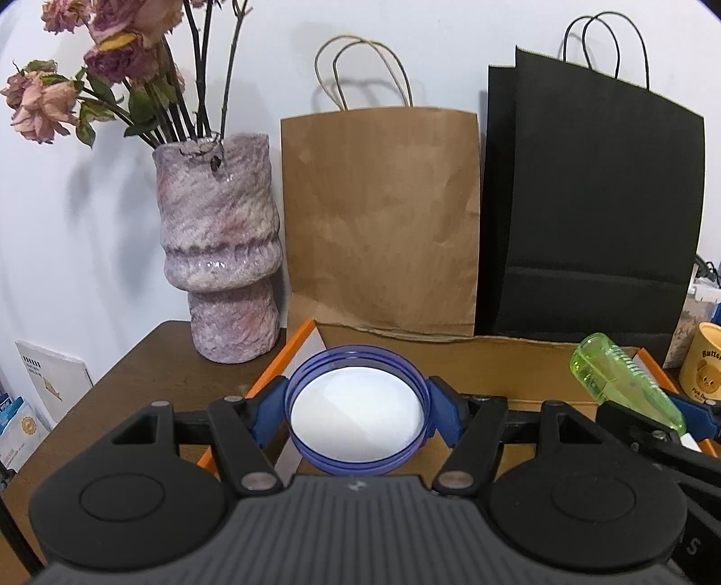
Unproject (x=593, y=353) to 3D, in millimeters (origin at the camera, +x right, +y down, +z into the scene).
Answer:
(134, 31, 157)

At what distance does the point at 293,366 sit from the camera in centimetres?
25.8

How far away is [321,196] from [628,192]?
12.32 inches

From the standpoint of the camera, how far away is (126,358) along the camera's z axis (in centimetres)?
35.5

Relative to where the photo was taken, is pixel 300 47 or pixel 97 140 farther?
pixel 97 140

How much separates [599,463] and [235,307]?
33.9cm

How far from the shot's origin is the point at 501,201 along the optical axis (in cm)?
27.8

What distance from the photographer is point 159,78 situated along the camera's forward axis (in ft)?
0.647

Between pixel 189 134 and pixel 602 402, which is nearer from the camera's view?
pixel 602 402

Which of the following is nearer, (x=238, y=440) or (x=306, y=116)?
(x=238, y=440)

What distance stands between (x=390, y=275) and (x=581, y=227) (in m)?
0.195

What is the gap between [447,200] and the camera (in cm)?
30.7

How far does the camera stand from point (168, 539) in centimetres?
3.8

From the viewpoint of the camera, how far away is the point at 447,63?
0.300 metres

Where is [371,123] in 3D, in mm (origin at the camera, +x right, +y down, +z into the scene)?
(12, -173, 296)

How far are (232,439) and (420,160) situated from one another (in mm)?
294

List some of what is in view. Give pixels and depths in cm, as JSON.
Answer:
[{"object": "blue lid", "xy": [357, 411], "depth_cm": 13.7}]

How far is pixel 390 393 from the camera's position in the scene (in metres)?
0.142
